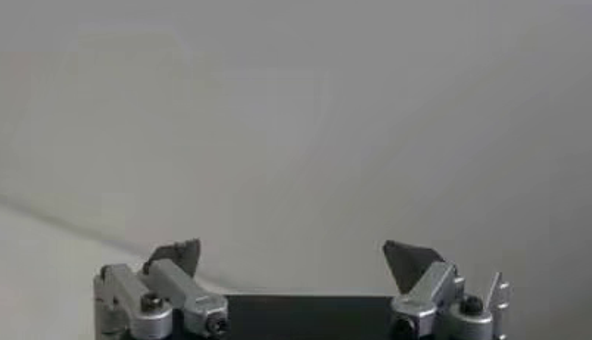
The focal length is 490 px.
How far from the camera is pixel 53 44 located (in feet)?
1.684

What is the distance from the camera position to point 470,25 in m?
0.458

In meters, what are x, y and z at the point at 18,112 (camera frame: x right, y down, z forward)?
(-0.326, -0.067, 0.551)

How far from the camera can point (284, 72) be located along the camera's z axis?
497 millimetres

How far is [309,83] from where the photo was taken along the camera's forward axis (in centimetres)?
49.8

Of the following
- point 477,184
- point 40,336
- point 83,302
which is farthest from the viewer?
point 477,184

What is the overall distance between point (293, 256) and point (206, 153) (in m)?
0.156

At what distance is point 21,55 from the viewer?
0.523 meters

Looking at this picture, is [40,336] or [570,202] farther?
[570,202]

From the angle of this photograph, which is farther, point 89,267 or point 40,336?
point 89,267

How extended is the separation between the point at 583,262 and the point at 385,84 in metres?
0.286

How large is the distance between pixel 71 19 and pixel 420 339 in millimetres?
497

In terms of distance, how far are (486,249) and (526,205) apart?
62 mm

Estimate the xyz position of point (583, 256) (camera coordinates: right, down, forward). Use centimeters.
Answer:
(30.2, 9.0, 53.3)

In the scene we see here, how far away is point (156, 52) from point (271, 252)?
258 millimetres

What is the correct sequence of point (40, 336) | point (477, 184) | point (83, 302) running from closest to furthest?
1. point (40, 336)
2. point (83, 302)
3. point (477, 184)

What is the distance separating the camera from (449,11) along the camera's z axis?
455 mm

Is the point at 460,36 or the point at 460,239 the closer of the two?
the point at 460,36

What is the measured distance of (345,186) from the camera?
1.735 feet

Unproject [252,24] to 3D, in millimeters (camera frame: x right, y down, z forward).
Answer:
(-44, -147, 482)

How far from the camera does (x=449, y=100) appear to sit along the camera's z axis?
48.7cm

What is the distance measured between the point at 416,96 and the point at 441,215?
0.430ft

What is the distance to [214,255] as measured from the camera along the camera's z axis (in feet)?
1.896
